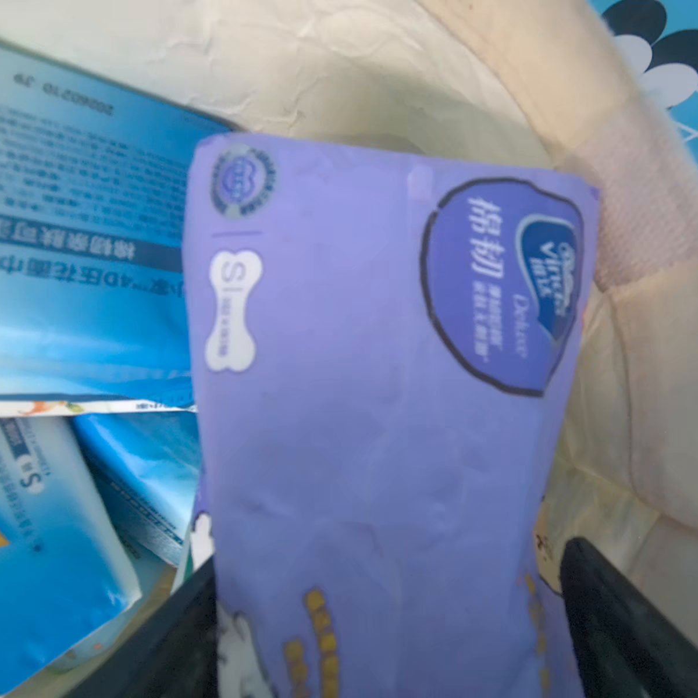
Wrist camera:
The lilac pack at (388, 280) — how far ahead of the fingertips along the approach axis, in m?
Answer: about 0.011 meters
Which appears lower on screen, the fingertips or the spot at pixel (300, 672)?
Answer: the spot at pixel (300, 672)
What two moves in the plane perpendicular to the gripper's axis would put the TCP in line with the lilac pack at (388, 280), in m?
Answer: left by 0.001 meters, up by 0.064 meters
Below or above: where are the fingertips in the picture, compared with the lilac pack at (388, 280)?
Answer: below
